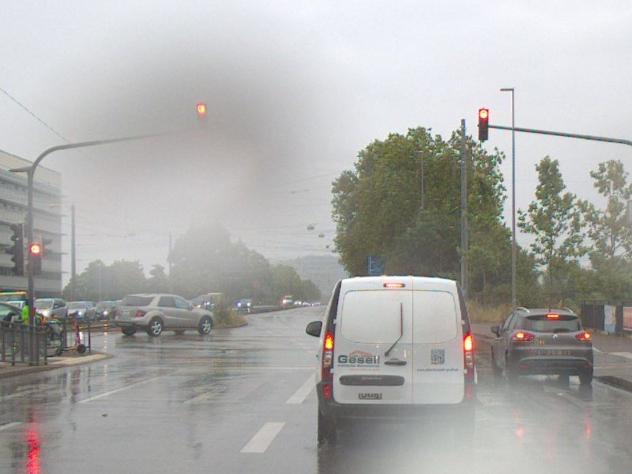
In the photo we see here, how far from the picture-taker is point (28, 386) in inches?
1095

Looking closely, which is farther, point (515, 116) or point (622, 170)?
point (622, 170)

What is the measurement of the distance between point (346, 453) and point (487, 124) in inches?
814

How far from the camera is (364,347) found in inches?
480

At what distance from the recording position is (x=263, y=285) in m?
12.3

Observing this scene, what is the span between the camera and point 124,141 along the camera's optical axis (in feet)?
107

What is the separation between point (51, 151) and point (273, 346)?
71.3ft

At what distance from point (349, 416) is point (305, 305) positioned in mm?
1215

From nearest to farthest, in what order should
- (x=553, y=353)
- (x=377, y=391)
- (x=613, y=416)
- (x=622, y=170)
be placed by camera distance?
(x=377, y=391) < (x=553, y=353) < (x=613, y=416) < (x=622, y=170)

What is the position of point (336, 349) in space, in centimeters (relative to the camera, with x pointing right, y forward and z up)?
(22, 1223, -113)

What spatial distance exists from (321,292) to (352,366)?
0.81 meters

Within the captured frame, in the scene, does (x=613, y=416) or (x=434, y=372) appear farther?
(x=613, y=416)

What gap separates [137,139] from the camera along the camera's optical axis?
3242 centimetres

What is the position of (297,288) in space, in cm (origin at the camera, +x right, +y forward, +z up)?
(-19, 1227, -52)

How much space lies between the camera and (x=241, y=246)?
1223cm

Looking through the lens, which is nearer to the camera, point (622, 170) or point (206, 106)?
point (206, 106)

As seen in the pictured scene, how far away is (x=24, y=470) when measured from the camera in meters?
10.8

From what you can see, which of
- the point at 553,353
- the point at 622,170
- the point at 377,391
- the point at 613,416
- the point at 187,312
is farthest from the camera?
the point at 187,312

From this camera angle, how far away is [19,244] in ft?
106

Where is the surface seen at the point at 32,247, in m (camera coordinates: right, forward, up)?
(-7.66, 32.41, -0.27)

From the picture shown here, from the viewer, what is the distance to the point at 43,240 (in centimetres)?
3242

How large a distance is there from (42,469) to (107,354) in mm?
24439

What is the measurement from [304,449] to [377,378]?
106cm
